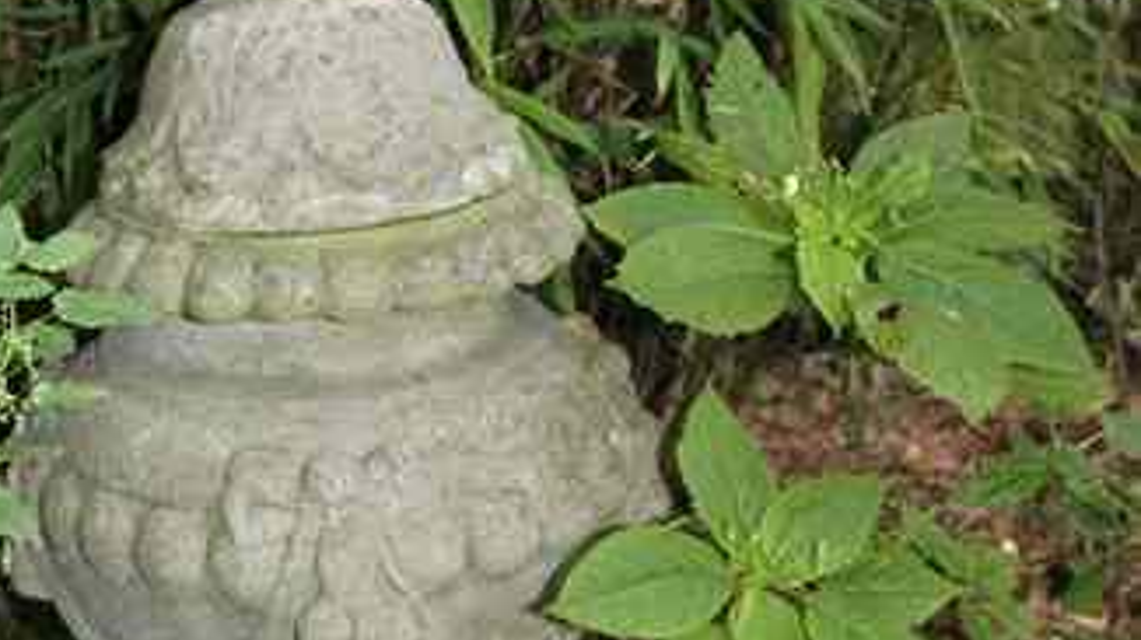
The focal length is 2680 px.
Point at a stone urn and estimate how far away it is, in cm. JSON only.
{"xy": [355, 634], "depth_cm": 167.9}
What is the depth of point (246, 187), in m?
1.666
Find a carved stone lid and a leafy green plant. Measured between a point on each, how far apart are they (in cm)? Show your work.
Carved stone lid: pixel (313, 117), depth ≈ 166.5 cm
Leafy green plant: pixel (852, 246), depth ≈ 169.0 cm
Difference in the image plane ≈ 34.8 cm
Depth difference = 169.0 − 166.5 = 2.5 cm
Total distance = √(difference in the image plane² + depth difference²) = √(34.8² + 2.5²) = 34.9 cm
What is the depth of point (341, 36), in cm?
168.4
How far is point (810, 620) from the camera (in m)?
1.646
